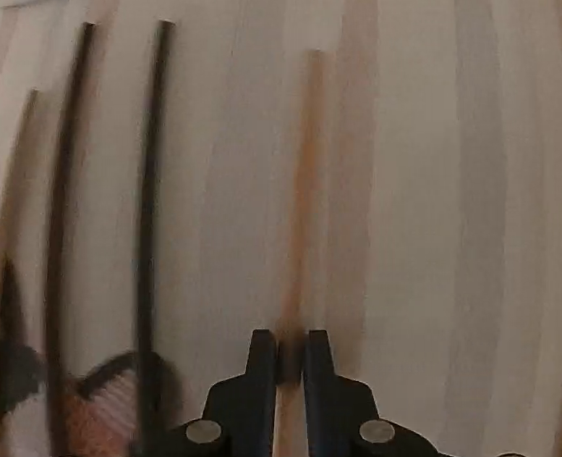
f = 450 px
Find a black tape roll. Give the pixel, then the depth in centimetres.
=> I can't answer that: there isn't a black tape roll in the photo.
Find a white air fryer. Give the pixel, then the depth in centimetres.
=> I can't answer that: there isn't a white air fryer in the photo.
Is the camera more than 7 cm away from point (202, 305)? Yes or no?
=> Yes.
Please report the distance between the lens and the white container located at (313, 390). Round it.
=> No white container in view, so I can't say.
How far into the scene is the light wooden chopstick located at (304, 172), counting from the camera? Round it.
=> The photo places the light wooden chopstick located at (304, 172) at a depth of 14 cm.
